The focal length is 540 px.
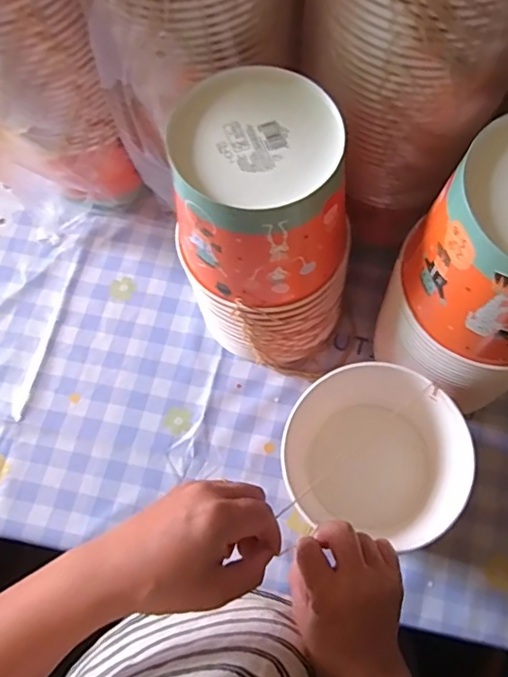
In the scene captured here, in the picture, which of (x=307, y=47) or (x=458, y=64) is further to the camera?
(x=307, y=47)

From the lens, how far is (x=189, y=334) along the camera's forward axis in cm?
66.8

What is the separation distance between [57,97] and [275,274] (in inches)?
11.47

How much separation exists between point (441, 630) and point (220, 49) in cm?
58.4

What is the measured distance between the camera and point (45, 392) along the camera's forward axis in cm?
65.7

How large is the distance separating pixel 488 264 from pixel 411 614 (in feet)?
1.293

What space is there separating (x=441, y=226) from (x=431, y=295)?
61mm

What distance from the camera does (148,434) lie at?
63.1 cm

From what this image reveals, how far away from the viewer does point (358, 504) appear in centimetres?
58.6

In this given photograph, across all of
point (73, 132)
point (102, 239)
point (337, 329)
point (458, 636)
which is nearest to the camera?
point (458, 636)

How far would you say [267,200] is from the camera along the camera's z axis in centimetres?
38.6

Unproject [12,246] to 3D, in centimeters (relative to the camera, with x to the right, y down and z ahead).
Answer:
(-31.1, -11.8, 73.8)

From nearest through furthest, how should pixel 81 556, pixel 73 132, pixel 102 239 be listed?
pixel 81 556 < pixel 73 132 < pixel 102 239

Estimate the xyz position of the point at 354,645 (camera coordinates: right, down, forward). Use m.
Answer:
(0.071, 0.216, 0.369)

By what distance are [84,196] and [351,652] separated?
0.608m

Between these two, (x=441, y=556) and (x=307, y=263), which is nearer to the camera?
(x=307, y=263)

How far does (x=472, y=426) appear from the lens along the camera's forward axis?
59.4 cm

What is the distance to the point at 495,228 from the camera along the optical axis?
1.092ft

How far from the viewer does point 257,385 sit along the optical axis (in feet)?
2.097

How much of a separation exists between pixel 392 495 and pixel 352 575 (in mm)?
208

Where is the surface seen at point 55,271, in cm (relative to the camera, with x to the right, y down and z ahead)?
(-24.9, -8.5, 71.6)

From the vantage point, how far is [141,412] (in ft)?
2.103

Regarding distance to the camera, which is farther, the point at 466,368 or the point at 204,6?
the point at 466,368
